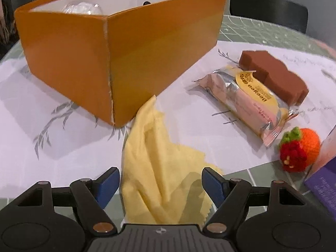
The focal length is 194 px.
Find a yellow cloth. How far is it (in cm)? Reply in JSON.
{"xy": [161, 172], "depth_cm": 15.8}
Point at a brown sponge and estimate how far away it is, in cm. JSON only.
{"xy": [273, 74], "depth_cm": 24.3}
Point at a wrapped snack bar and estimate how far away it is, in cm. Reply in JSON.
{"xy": [245, 102], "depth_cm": 20.0}
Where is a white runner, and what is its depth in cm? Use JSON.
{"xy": [17, 121], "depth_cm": 19.3}
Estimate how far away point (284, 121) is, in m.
0.198
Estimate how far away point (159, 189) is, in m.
0.153
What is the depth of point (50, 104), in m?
0.216
